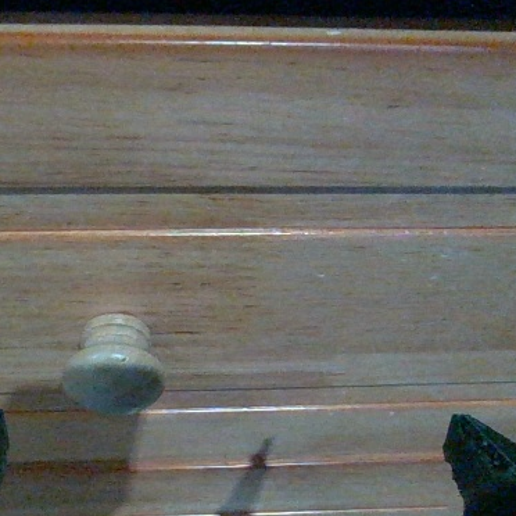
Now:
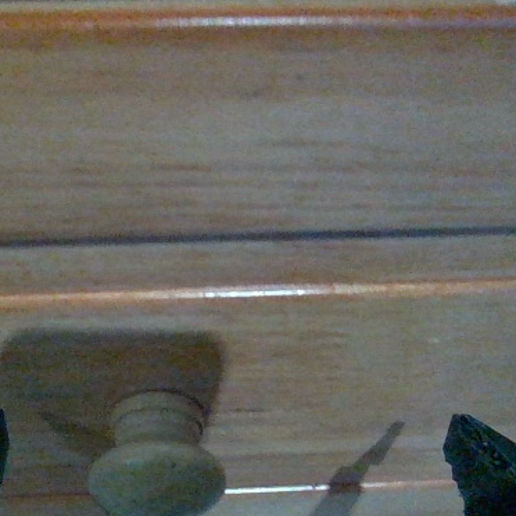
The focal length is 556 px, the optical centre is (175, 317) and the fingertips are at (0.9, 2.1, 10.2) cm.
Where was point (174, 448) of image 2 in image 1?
[126, 349]
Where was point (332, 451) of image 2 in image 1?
[254, 373]
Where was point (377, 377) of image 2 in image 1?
[282, 306]
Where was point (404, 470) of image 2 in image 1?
[317, 394]
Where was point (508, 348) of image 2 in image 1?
[376, 284]
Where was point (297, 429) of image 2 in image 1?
[225, 350]
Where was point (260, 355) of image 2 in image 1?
[191, 285]
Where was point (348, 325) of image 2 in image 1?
[256, 261]
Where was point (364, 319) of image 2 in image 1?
[267, 256]
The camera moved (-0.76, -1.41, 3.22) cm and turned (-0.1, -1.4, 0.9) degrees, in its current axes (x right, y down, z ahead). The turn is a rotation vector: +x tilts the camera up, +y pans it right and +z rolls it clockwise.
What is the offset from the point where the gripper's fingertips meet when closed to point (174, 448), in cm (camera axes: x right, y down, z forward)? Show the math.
Same point in image 1: (126, 349)
Lens distortion: small
Without the rotation = (126, 349) rotated by (0.1, 1.4, -0.9) degrees = (140, 349)
Shift in y = 349 - 448 = -99 px
Pixels from centre = 349 - 317 = 32 px
Depth = (focal length * move down - pixels from centre * move ahead) / shift = (556 * (-1.41) - 32 * 3.22) / (-99) = (-783.96 - 103.04) / (-99) = -887 / (-99) = 9.0 cm
Right of the camera = (x - centre x) * depth / focal length = (174 - 175) * 9.0 / 556 = 0.0 cm
Down from the camera = (y - centre y) * depth / focal length = (448 - 317) * 9.0 / 556 = 2.1 cm
Offset = (right, down, depth) - fingertips = (0.0, 2.1, 9.0) - (0.9, 2.1, 10.2) = (-0.9, 0.0, -1.2) cm
Would closing now pinch that exact spot? yes
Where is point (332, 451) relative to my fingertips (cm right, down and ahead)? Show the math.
Same point in image 1: (254, 373)
Lens distortion: small
Without the rotation = (254, 373) rotated by (0.1, 1.4, -0.9) degrees = (269, 371)
Shift in y = 371 - 451 = -80 px
Pixels from centre = 371 - 317 = 54 px
Depth = (focal length * move down - pixels from centre * move ahead) / shift = (556 * (-1.41) - 54 * 3.22) / (-80) = (-783.96 - 173.88) / (-80) = -957.84 / (-80) = 12.0 cm
Right of the camera = (x - centre x) * depth / focal length = (332 - 175) * 12.0 / 556 = 3.4 cm
Down from the camera = (y - centre y) * depth / focal length = (451 - 317) * 12.0 / 556 = 2.9 cm
Offset = (right, down, depth) - fingertips = (3.4, 2.9, 12.0) - (0.9, 2.1, 10.2) = (2.5, 0.8, 1.8) cm
Would closing now pinch that exact spot? maybe
